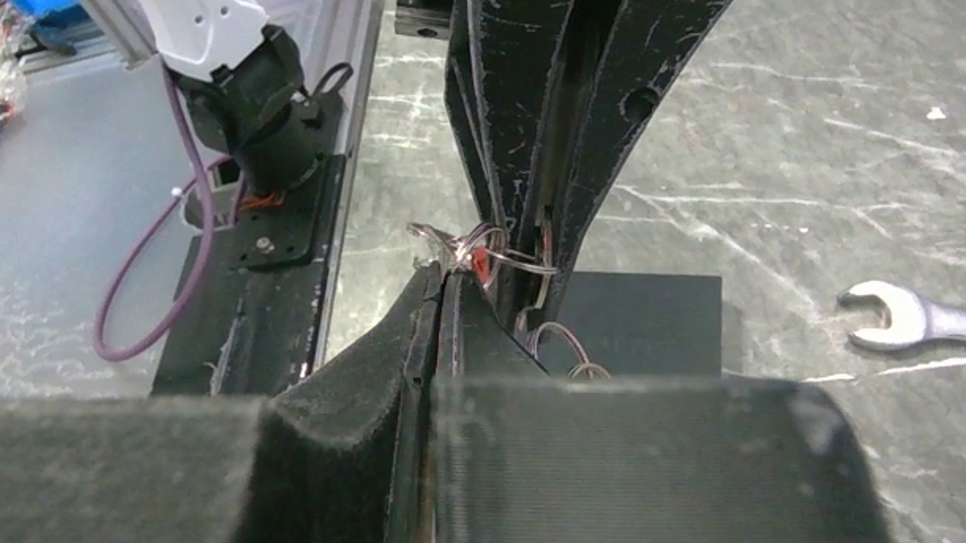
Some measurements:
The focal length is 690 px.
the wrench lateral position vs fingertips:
246 mm right
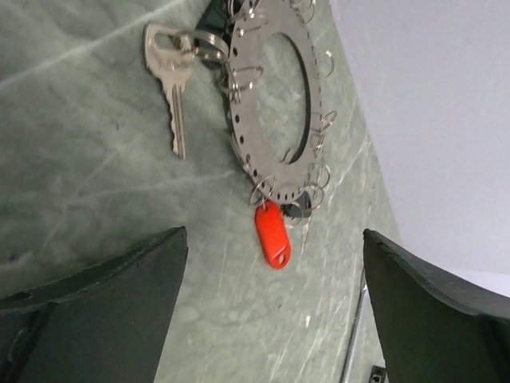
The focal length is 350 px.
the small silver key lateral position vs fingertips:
43 mm left
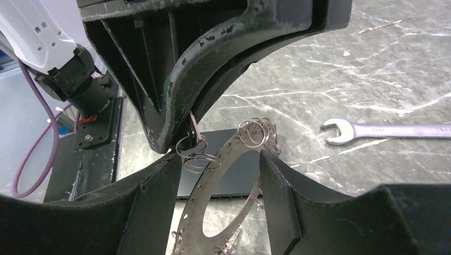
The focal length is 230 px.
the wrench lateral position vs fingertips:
177 mm right
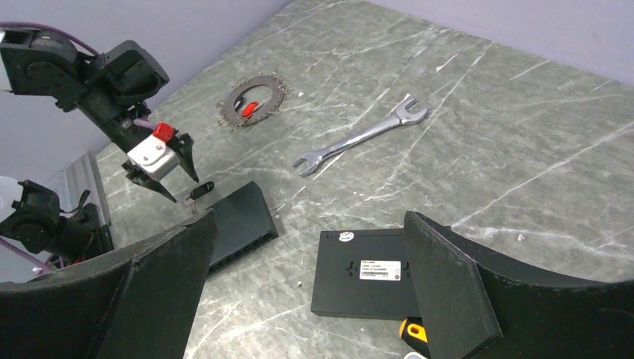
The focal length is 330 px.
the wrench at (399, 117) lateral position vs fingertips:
123 mm right
